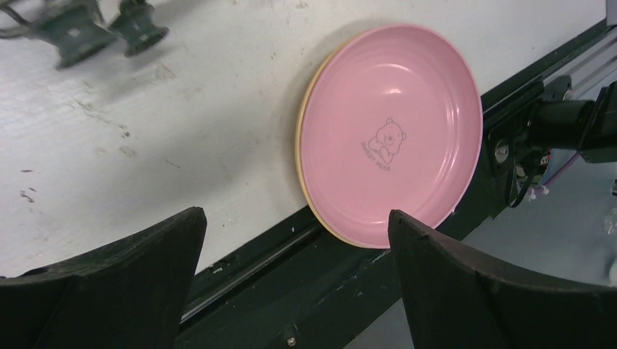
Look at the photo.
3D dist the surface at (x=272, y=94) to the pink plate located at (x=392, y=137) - 128mm
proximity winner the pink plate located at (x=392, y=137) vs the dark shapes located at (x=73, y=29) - the dark shapes
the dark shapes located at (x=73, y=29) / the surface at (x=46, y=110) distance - 102mm
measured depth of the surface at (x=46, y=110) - 189mm
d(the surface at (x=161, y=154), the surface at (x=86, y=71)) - 67mm
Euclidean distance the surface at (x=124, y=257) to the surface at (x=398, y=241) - 99mm
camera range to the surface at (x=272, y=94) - 255mm
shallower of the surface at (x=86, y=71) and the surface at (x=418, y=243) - the surface at (x=418, y=243)
